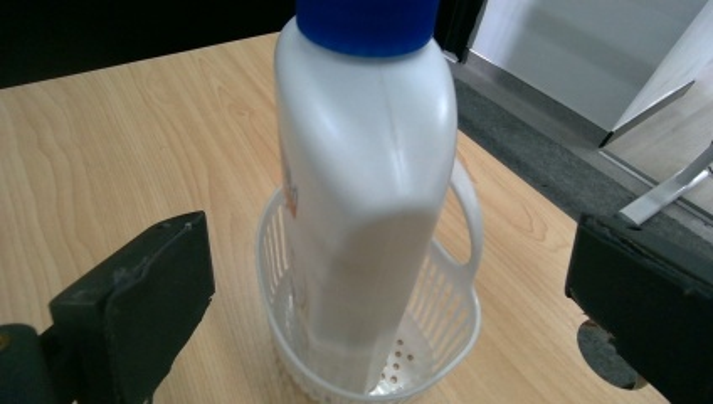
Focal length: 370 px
Along the optical axis, the spot at (555,160) is offset behind the spot at (347,64) by 1220 mm.
The pump bottle at pixel (370,169) has a depth from the camera of 85 mm.
Measured in 3D, the distance from the pump bottle at pixel (370,169) to the spot at (347,64) is 27 mm.
Seen from the camera, the spot at (148,73) lies at a depth of 449 mm.
As far as I can tell, the spot at (656,258) is 66 mm from the camera.
The scene depth at the spot at (683,382) is 62 mm.
Measured from the camera, the spot at (488,118) sits behind the spot at (416,381) by 1220 mm.
